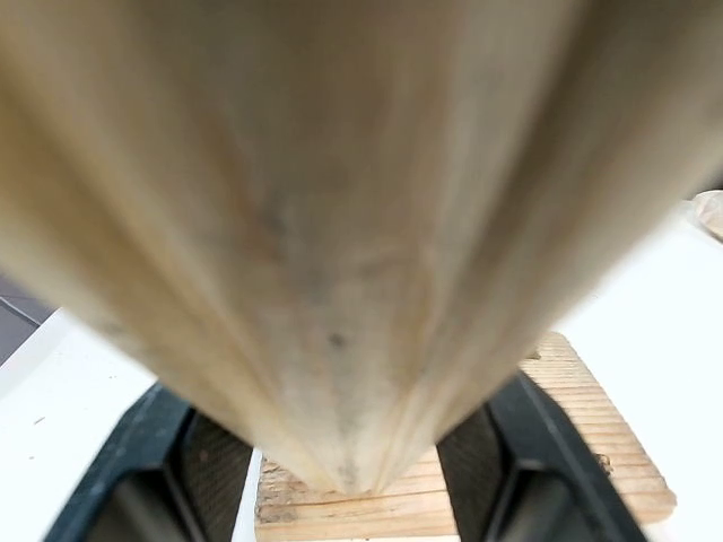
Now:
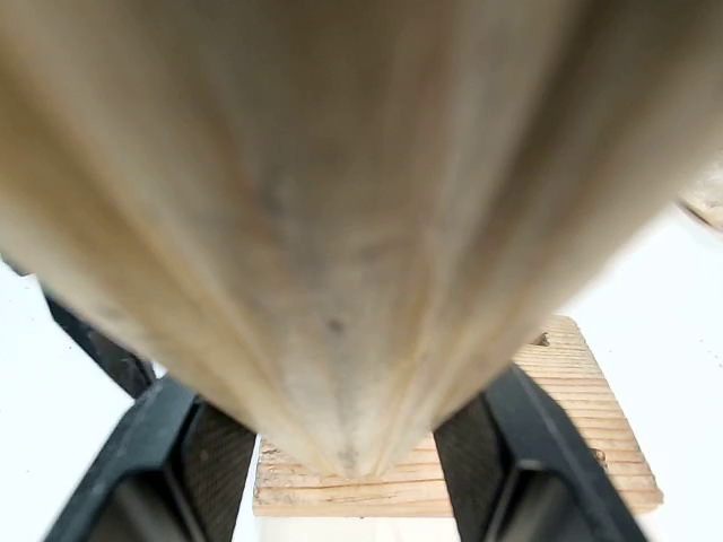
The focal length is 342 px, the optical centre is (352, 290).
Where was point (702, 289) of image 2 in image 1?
out of view
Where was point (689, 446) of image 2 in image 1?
out of view
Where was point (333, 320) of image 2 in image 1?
moved
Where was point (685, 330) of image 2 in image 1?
out of view
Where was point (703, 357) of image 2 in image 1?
out of view
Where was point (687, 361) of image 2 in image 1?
out of view
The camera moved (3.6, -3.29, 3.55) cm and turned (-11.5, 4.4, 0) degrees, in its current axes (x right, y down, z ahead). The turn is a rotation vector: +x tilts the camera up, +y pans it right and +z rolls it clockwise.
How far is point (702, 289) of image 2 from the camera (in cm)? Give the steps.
Match in image 1: out of view, so can't triangulate
Depth ≈ 33.4 cm
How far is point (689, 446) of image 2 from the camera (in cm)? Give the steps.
Match in image 1: out of view, so can't triangulate
Depth ≈ 23.1 cm
